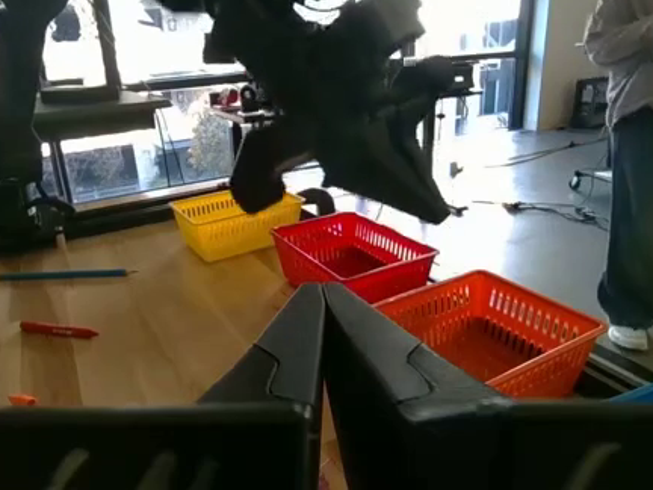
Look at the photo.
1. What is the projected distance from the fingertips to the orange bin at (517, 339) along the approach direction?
Approx. 23.2 centimetres.
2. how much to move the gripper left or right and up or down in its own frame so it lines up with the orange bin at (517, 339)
It's 17.6 centimetres to the right and 16.8 centimetres down.
